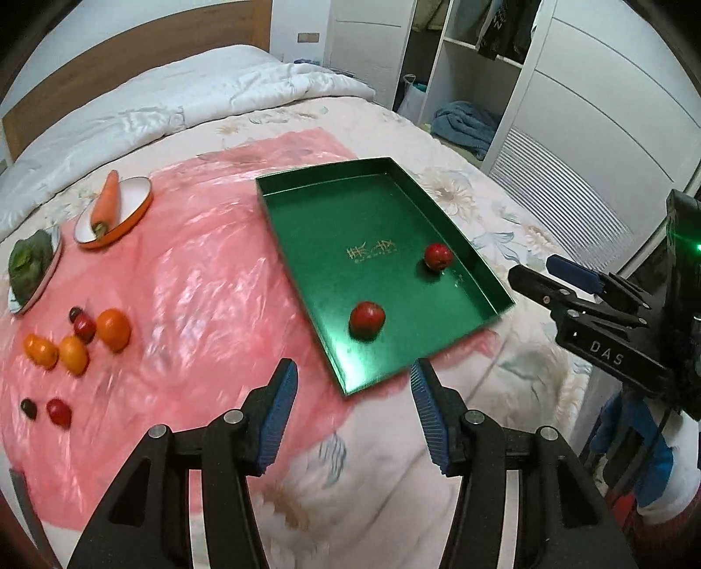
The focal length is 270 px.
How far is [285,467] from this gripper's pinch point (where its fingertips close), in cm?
13.0

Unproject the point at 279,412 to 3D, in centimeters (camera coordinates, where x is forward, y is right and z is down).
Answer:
(8.6, -2.5, 4.1)

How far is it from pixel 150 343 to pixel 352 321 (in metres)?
0.21

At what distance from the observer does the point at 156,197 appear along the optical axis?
1.119 ft

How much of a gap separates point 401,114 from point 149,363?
1.70m

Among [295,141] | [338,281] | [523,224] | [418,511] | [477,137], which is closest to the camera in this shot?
[418,511]

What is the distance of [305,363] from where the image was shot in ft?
0.76

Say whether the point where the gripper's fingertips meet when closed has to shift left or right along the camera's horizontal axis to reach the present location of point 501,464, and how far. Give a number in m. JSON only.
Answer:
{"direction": "right", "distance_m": 0.039}

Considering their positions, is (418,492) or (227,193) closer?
(418,492)

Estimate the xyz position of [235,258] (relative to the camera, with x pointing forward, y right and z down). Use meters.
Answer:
(0.280, -0.130, -0.042)

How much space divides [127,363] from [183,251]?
14.7 centimetres

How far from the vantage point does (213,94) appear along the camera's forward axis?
0.54 metres

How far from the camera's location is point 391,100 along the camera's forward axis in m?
1.26

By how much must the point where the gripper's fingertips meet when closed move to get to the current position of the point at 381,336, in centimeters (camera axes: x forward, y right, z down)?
(13.4, 3.0, 0.6)

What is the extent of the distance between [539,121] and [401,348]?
43.52 inches

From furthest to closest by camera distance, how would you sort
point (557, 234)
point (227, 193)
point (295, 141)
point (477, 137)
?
1. point (477, 137)
2. point (557, 234)
3. point (295, 141)
4. point (227, 193)

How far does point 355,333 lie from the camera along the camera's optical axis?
0.26 m

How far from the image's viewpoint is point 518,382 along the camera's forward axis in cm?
22.7

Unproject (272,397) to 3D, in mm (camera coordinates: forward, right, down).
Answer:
(85, -27, 35)

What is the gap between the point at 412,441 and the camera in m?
0.21

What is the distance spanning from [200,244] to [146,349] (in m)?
0.14

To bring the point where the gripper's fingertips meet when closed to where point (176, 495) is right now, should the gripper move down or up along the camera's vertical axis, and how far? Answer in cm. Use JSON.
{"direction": "down", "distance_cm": 2.0}

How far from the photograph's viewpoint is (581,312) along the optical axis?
0.11 m

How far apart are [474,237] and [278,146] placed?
1.255 ft

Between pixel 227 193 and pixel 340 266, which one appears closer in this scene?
pixel 340 266

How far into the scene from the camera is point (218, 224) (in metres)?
0.31

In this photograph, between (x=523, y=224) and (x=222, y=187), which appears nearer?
(x=222, y=187)
